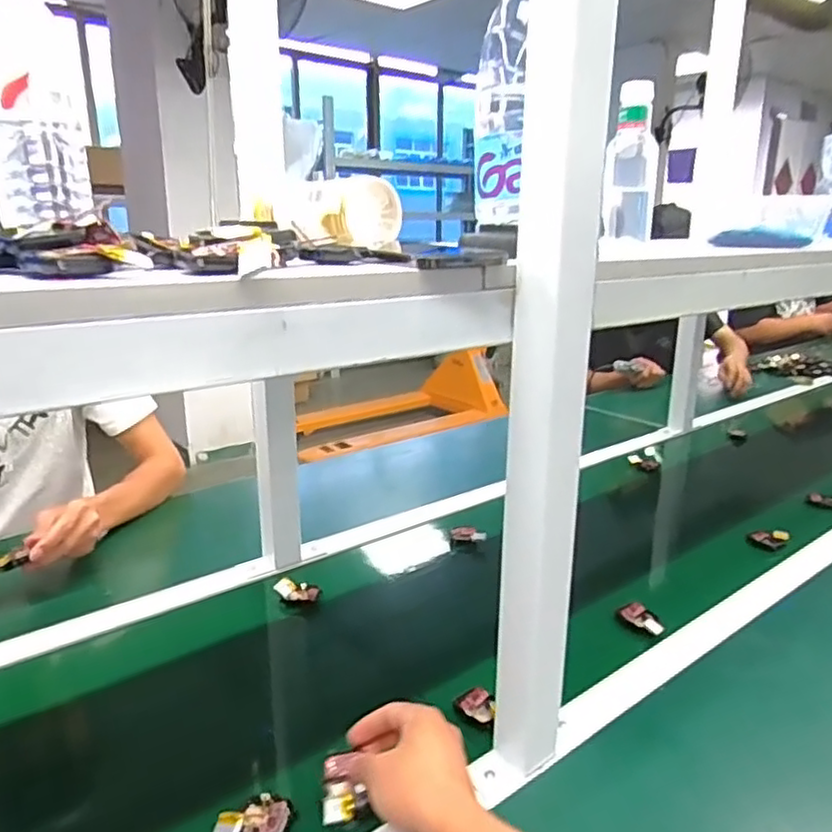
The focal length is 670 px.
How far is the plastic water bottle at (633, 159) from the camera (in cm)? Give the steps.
Opposite edges: (637, 79), (625, 238)
Physical span ≈ 21.8 cm
Span in pixels = √((637 - 625)² + (238 - 79)²) = 159 px
Distance from the camera = focal length × physical span / span in pixels = 670 × 21.8 / 159 = 91.9 cm
